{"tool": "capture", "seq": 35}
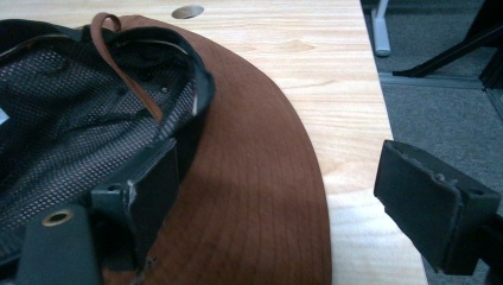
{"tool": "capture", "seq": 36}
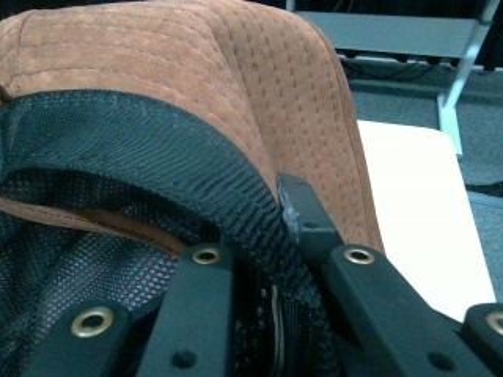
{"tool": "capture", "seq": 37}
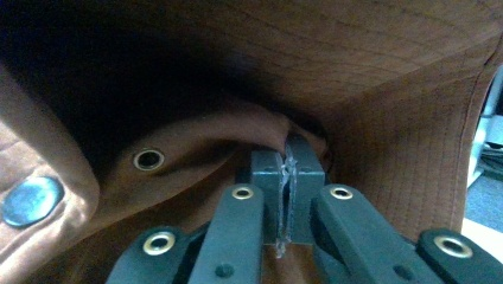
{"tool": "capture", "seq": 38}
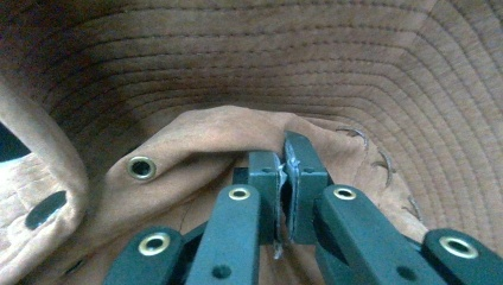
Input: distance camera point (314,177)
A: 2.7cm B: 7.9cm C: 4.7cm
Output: B
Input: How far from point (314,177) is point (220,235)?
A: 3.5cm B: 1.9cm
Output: A
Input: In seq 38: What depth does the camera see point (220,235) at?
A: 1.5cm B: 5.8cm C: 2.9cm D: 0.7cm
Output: B
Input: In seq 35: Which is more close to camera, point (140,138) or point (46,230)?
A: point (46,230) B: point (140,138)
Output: A
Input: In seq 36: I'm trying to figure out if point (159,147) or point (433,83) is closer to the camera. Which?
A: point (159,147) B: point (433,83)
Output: A
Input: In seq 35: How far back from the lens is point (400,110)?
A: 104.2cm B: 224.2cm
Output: A
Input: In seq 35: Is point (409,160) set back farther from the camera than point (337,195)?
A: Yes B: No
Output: B
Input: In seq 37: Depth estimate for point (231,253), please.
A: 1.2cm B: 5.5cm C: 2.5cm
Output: B
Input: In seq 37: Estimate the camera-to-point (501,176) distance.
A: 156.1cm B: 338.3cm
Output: A
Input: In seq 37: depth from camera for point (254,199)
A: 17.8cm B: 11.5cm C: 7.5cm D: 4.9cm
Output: C
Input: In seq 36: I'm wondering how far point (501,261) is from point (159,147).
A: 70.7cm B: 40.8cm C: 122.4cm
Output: C
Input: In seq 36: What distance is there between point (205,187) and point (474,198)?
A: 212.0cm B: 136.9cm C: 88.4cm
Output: B
